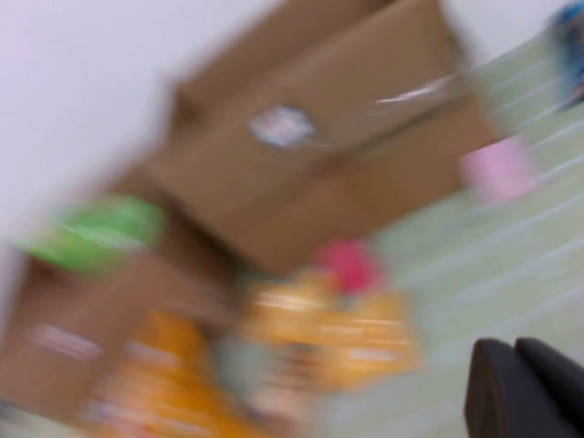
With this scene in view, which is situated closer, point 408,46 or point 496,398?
point 496,398

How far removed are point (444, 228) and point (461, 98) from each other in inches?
4.55

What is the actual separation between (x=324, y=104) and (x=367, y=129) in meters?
0.05

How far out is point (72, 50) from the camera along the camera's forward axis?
2.035 ft

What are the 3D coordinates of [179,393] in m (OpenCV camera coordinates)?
(-0.102, 0.149, 0.511)

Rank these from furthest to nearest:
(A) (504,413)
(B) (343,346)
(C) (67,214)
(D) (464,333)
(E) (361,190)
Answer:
1. (C) (67,214)
2. (E) (361,190)
3. (B) (343,346)
4. (D) (464,333)
5. (A) (504,413)

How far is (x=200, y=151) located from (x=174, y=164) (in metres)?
0.03

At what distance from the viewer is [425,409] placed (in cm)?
39.7

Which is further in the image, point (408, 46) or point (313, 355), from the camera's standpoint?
point (313, 355)

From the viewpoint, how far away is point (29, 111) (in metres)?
0.66

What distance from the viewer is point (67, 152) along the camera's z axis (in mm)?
700

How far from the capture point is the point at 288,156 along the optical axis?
0.49m

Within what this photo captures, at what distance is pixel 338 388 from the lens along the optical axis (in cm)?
44.8

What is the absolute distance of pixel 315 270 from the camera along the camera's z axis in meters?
0.59

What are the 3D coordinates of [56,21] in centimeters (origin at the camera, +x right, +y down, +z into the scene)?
(-25.1, -22.5, 59.9)

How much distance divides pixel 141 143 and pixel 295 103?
1.028ft

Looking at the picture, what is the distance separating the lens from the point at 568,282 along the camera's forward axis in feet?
1.33

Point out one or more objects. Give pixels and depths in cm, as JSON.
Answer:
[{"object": "small packets", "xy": [338, 338], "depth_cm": 47.3}]
